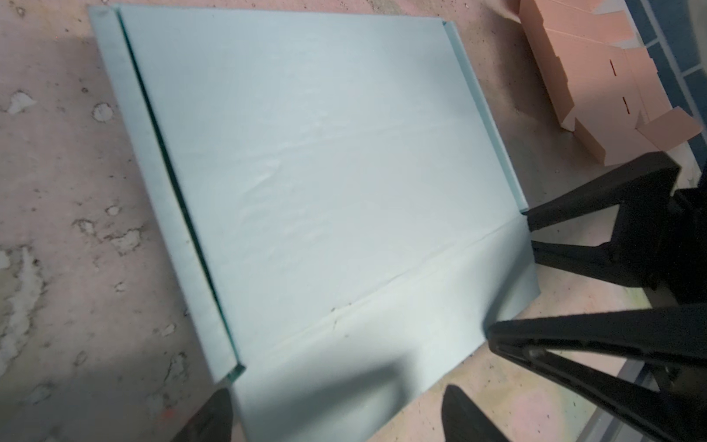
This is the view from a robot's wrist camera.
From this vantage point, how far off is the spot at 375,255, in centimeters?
10.7 centimeters.
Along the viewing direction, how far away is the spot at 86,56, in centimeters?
11.2 centimeters.
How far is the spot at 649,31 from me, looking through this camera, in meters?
0.513 meters.
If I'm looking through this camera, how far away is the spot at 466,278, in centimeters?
13.0 centimeters.
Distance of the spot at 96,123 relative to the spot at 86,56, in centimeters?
2.7 centimeters.
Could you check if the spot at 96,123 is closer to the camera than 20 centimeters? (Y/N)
Y.
